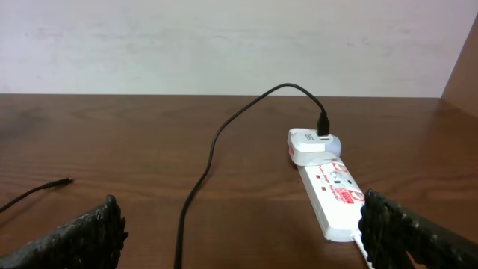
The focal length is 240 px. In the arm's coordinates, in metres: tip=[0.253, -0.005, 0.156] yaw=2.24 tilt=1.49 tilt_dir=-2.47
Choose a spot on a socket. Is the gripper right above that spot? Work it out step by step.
Socket: pixel (337, 196)
Where the gripper would land: below the picture
Error right in the picture ≈ 0.122 m
Error up in the picture ≈ 0.156 m
Picture right, in the arm's axes = (cos(yaw), sin(yaw)) = (cos(2.24), sin(2.24)) = (-0.620, 0.784)
Picture up, in the arm's axes = (-sin(yaw), cos(yaw)) = (-0.784, -0.620)
Move = error right * picture right + error up * picture up = 0.122 * (-0.620, 0.784) + 0.156 * (-0.784, -0.620) = (-0.198, -0.001) m
Goal = tip + move = (0.253, -0.005) + (-0.198, -0.001) = (0.055, -0.006) m
Length of the move = sqrt((-0.198)^2 + (-0.001)^2) = 0.198 m
Lined up (within 0.02 m)? 0.198 >= 0.02, so no
